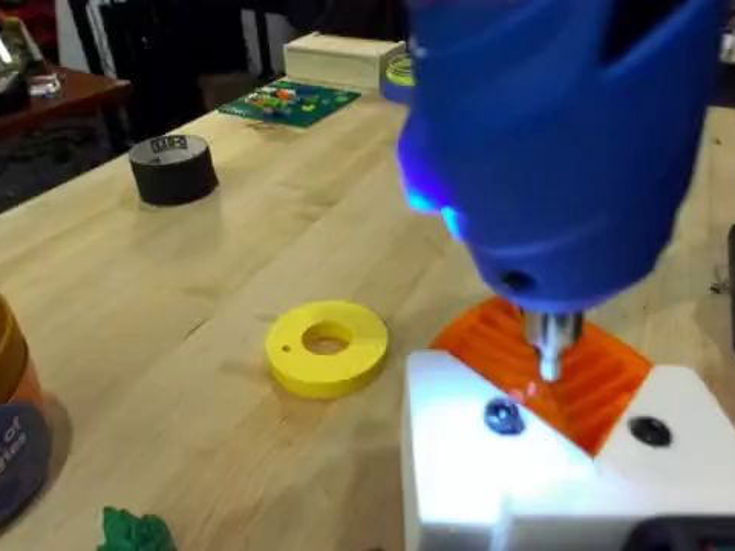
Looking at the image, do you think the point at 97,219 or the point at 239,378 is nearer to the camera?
the point at 239,378

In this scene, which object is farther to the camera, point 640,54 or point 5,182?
point 5,182

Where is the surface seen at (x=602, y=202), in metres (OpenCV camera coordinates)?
(0.042, -0.013, 0.100)

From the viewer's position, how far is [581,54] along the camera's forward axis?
8.6 centimetres

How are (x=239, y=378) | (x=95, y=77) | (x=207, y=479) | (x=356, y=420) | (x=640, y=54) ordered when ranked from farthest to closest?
(x=95, y=77), (x=239, y=378), (x=356, y=420), (x=207, y=479), (x=640, y=54)

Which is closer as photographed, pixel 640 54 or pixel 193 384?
pixel 640 54

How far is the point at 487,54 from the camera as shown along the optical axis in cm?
9.2

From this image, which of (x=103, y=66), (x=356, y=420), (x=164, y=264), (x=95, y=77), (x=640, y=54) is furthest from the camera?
(x=103, y=66)

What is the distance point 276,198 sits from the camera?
628 millimetres

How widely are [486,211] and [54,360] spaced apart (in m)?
0.41

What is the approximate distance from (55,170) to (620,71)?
342.3cm

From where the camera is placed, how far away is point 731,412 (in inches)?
14.18

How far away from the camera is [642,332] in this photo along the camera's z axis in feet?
1.40

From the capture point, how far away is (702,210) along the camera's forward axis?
0.58m

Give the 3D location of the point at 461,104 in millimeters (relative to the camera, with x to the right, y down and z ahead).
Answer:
(17, -30, 98)

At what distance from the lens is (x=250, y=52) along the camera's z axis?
10.032 ft

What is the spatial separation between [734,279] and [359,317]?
0.32 m

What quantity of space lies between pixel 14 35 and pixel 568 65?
171.8 centimetres

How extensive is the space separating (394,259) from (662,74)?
0.43 m

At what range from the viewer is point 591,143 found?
9.3 centimetres

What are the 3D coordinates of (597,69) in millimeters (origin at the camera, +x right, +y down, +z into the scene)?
(36, -32, 87)

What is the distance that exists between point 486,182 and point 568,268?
2.5 centimetres

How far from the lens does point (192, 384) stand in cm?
39.7
